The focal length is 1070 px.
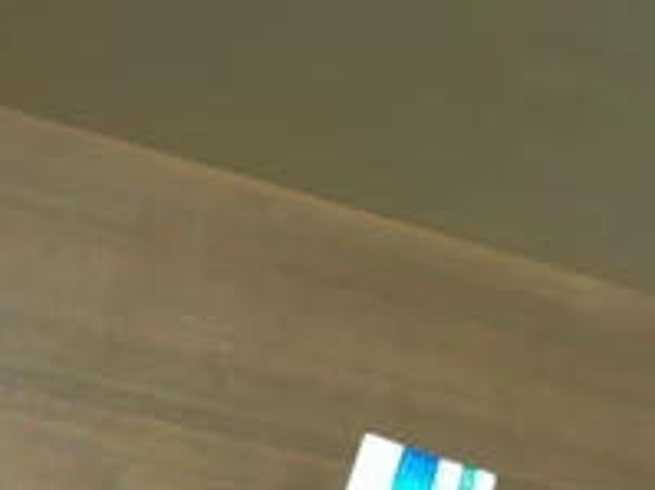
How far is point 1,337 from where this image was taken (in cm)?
44.0

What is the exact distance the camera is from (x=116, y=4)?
0.611 meters

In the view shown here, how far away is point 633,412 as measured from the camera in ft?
1.621

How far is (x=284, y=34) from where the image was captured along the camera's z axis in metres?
0.601

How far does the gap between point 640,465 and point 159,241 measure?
10.04 inches

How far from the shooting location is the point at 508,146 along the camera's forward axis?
60.3cm

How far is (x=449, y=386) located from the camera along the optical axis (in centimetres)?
47.9

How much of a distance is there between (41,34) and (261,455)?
32.1 centimetres

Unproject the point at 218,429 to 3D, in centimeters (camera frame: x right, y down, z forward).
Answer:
(-4.1, 7.2, 41.5)

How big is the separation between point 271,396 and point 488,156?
23.0 centimetres

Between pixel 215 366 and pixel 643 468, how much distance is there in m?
0.192

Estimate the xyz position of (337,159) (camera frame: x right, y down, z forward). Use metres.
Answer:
(0.008, -0.047, 0.624)

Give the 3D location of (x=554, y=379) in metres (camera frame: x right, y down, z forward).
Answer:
(0.111, 0.065, 0.507)

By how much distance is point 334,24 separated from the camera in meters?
0.594

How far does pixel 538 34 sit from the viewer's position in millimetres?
575

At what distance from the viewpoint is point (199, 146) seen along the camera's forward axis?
63.7cm

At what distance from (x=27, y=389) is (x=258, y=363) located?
9.7 cm
